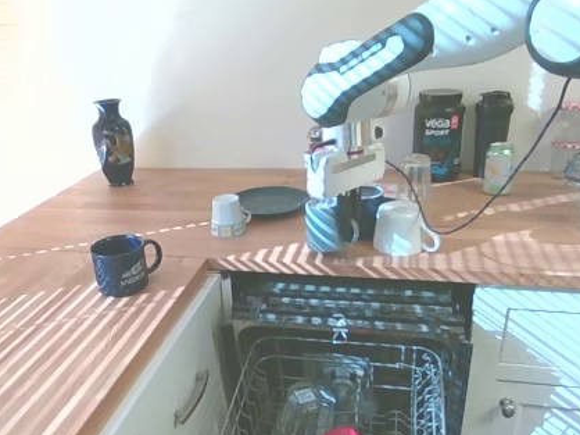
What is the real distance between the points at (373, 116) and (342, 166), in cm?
12.5
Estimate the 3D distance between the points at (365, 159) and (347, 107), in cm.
22.2
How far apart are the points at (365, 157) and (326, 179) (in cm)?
12.2
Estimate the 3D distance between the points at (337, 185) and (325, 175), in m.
0.04
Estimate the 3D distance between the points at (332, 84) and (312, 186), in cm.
20.3
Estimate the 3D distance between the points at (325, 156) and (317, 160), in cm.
1.6
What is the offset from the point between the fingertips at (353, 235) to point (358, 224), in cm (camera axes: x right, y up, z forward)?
0.8, 2.1, -1.1
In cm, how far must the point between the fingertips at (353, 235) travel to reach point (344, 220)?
3.7
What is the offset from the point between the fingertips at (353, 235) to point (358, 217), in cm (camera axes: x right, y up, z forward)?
0.8, 3.4, -1.4
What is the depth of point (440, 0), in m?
0.67
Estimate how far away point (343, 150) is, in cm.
96.4
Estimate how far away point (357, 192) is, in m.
1.02
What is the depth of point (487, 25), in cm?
63.0
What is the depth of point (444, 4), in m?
0.66
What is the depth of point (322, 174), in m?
0.93
